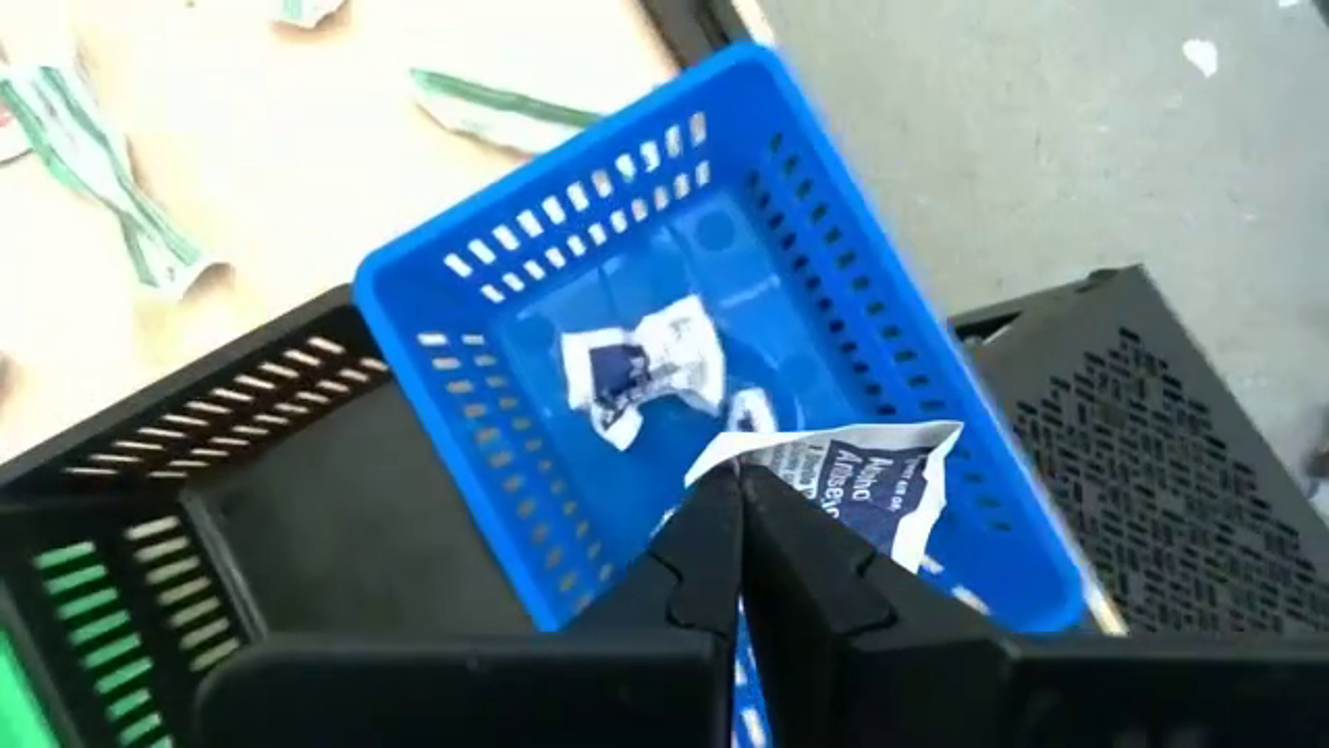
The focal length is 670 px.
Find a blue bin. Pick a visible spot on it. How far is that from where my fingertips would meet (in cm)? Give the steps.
Where the fingertips would meet: at (733, 492), depth ≈ 10.9 cm
Blue bin: at (833, 271), depth ≈ 17.5 cm
Forward = object depth − fingertip depth = 17.5 − 10.9 = 6.6 cm
Right of the fingertips ≈ 3.2 cm
Down from the fingertips ≈ -4.6 cm
Total distance = √(forward² + right² + down²) = √(6.6² + 3.2² + (-4.6)²) = 8.7 cm
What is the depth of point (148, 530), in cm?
19.1
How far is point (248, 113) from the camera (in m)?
0.21
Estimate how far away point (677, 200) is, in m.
0.20
